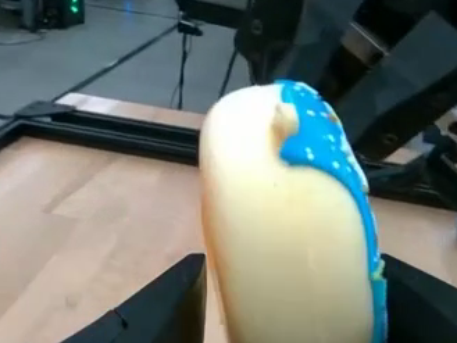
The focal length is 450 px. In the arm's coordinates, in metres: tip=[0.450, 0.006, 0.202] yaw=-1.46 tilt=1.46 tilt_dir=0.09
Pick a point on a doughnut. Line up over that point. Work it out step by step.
Doughnut: pixel (293, 263)
Going straight down, the gripper lands at: (285, 269)
Error right in the picture ≈ -0.004 m
Error up in the picture ≈ -0.024 m
Picture right, in the arm's axes = (cos(yaw), sin(yaw)) = (cos(-1.46), sin(-1.46)) = (0.111, -0.994)
Picture up, in the arm's axes = (-sin(yaw), cos(yaw)) = (0.994, 0.111)
Move = error right * picture right + error up * picture up = -0.004 * (0.111, -0.994) + (-0.024) * (0.994, 0.111) = (-0.024, 0.001) m
New position = tip + move = (0.450, 0.006) + (-0.024, 0.001) = (0.426, 0.007) m
Distance to move = sqrt((-0.024)^2 + 0.001^2) = 0.024 m
Lined up before the move (within 0.02 m)? 0.024 >= 0.02, so no
